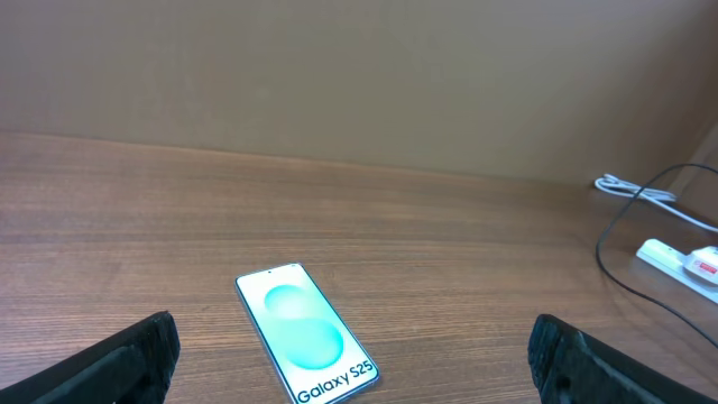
The z-distance from the camera to the spot at pixel 19,218 is 357mm.
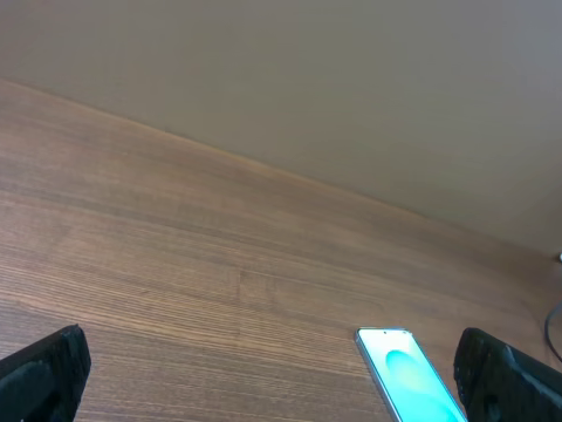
The z-distance from the camera to the spot at pixel 539,186 is 714mm.
